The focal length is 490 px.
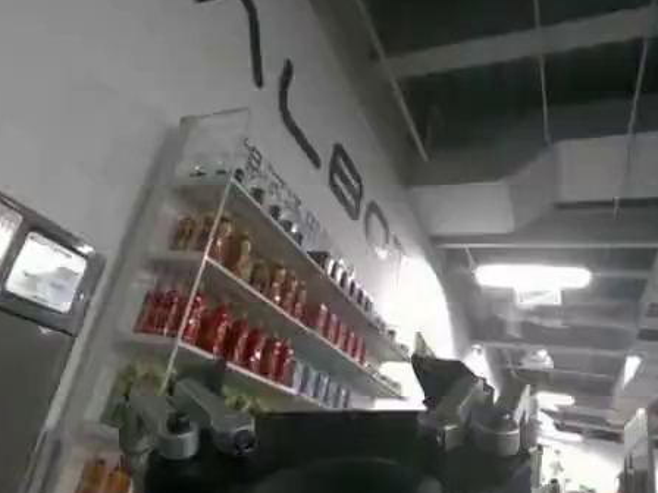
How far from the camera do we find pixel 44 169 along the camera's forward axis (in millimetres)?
1503

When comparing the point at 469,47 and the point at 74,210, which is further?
the point at 469,47

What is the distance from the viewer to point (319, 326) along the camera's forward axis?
2.56 metres

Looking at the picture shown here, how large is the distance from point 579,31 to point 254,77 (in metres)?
2.53

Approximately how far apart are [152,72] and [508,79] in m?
3.85

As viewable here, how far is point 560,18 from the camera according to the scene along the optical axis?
3.64 metres

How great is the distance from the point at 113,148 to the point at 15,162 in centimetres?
39.1

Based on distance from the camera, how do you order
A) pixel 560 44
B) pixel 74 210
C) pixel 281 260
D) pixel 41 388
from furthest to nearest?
pixel 560 44 > pixel 281 260 > pixel 74 210 > pixel 41 388

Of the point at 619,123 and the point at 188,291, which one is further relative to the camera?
the point at 619,123

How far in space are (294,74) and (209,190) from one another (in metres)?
1.51

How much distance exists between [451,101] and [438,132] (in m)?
0.34

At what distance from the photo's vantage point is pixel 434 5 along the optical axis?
423.4cm

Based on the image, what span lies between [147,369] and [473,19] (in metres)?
3.69

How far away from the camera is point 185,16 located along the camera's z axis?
213.1cm

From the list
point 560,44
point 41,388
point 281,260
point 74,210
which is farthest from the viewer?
point 560,44

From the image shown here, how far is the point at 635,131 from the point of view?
4413mm

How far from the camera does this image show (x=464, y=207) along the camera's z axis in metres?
5.28

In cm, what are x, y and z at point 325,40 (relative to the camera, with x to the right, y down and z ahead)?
(-3.3, -145.9, 346.5)

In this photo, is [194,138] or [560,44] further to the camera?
[560,44]

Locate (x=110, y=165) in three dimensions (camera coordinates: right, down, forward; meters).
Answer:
(-0.803, -0.299, 1.742)

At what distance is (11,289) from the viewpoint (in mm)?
588

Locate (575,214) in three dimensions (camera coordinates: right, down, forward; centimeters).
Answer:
(280.7, -35.9, 572.6)

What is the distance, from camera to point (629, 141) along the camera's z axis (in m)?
4.51
